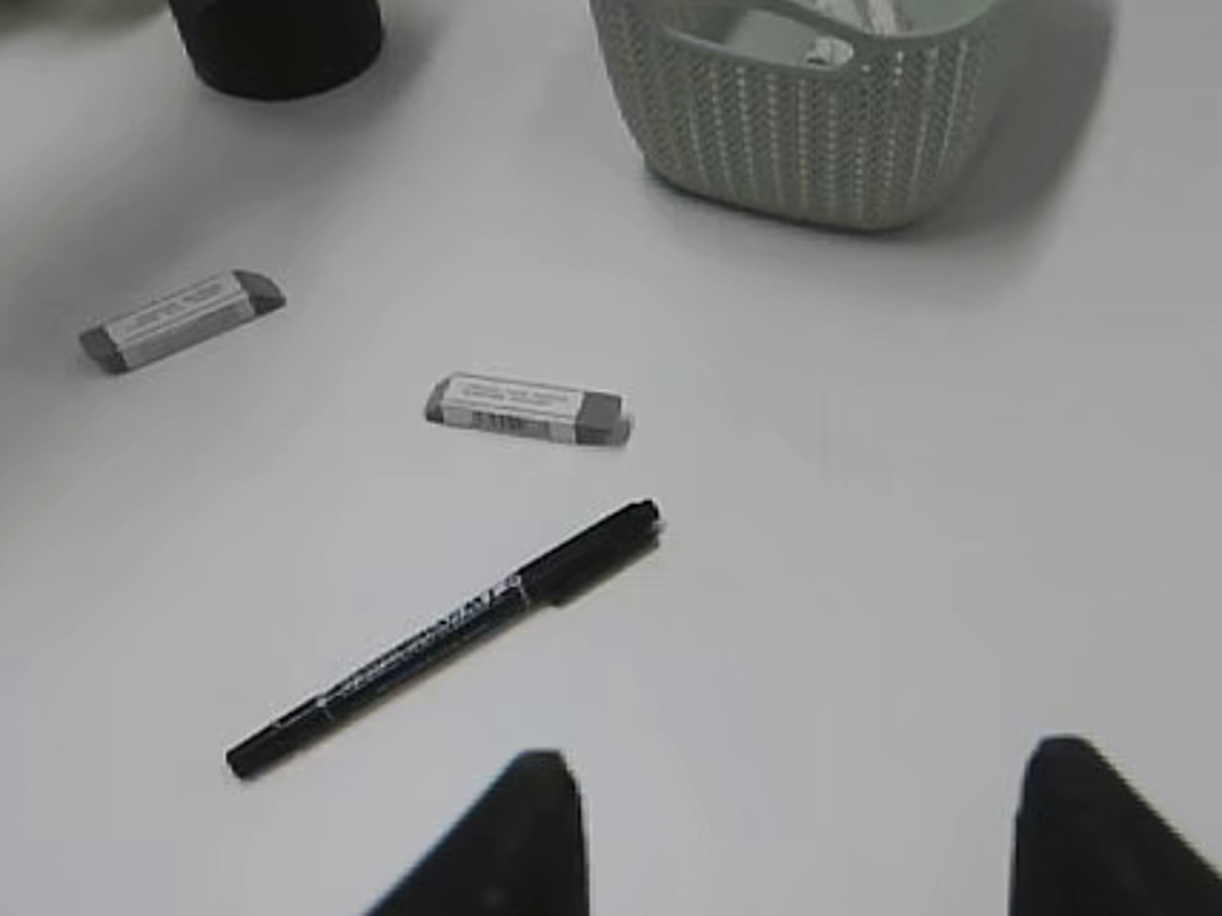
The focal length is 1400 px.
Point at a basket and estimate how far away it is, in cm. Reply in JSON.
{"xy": [817, 95], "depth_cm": 45.9}
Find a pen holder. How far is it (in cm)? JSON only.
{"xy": [261, 1], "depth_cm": 53.2}
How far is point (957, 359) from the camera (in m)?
0.47
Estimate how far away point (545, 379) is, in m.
0.47
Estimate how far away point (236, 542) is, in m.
0.42
